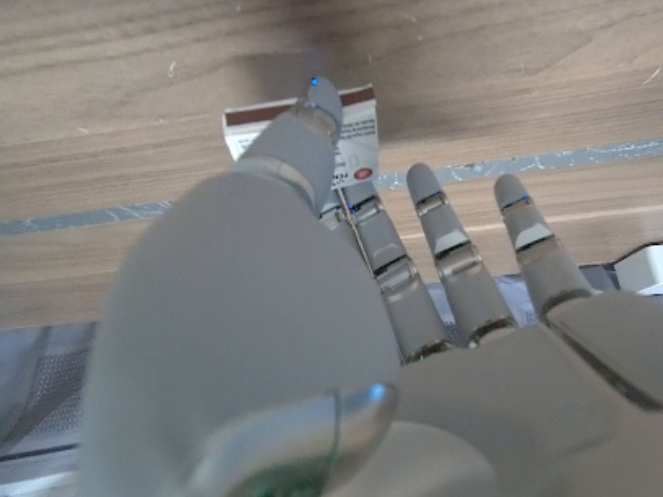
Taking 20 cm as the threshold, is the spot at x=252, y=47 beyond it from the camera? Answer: No.
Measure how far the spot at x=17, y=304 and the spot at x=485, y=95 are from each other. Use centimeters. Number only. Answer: 53.3
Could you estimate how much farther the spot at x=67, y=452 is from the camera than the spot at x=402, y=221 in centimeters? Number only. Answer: 17.4
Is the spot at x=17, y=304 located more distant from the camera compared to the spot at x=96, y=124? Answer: Yes.
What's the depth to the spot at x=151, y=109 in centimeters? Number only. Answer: 18.6
